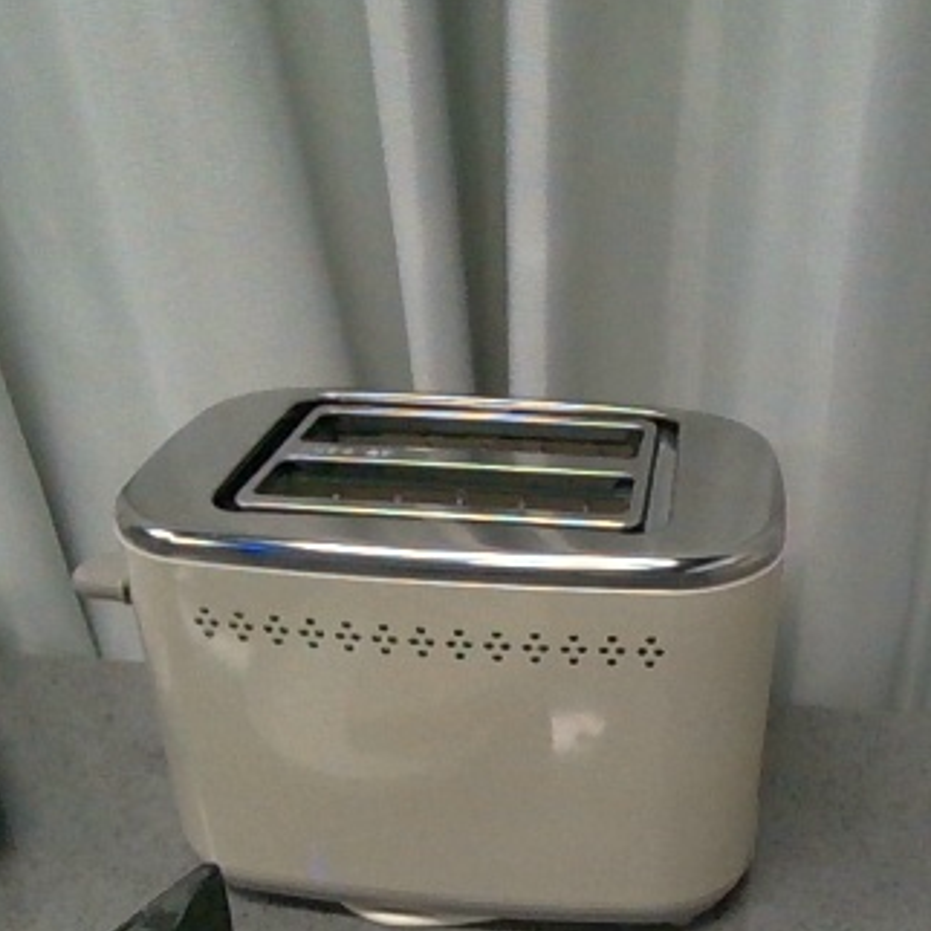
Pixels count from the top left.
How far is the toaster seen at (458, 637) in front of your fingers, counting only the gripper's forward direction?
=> 27.2 centimeters
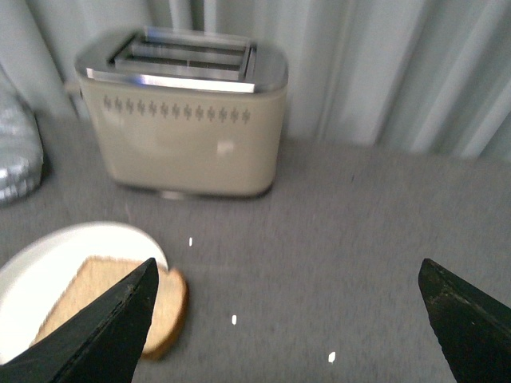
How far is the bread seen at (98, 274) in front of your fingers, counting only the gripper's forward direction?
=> 18.0 centimeters
